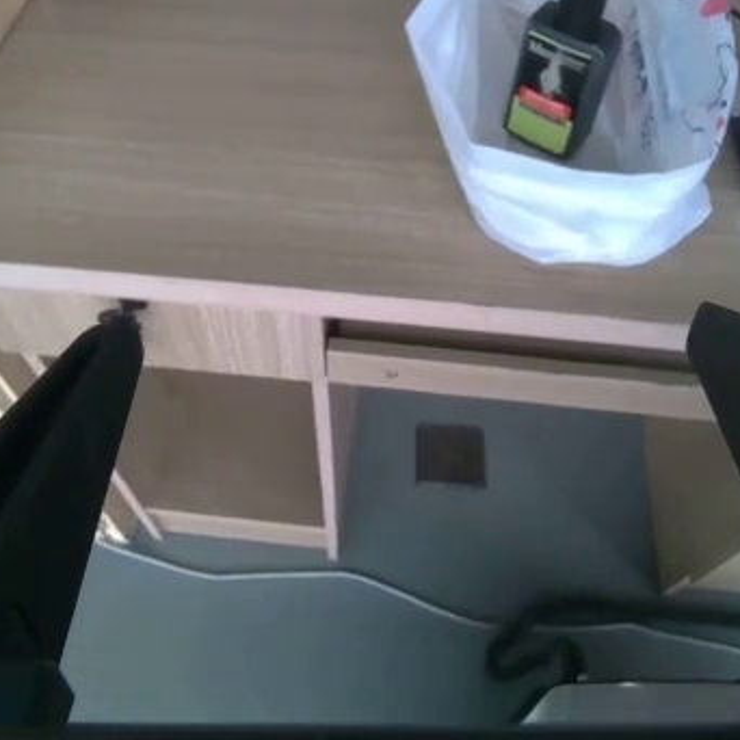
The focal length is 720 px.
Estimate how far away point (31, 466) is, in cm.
9.2
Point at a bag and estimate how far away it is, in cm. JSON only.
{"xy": [602, 208], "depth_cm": 41.6}
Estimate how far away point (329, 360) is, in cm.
55.5
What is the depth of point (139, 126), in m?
0.543
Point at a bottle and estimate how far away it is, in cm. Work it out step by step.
Location: (570, 48)
Endpoints: (522, 44), (608, 72)
Span in pixels = √((608 - 522)² + (72 - 44)²) = 90 px
Actual span ≈ 6.0 cm
Distance from the camera = focal length · actual span / span in pixels = 720 · 6.0 / 90 = 48.0 cm
